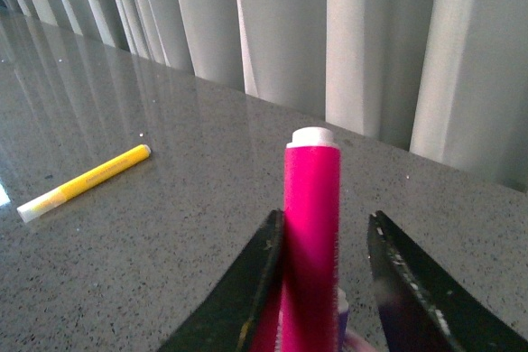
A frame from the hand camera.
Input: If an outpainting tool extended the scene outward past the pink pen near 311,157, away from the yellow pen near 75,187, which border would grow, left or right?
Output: right
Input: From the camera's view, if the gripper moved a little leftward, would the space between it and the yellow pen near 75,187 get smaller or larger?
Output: smaller
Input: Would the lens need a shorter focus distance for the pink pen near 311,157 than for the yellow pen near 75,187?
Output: yes
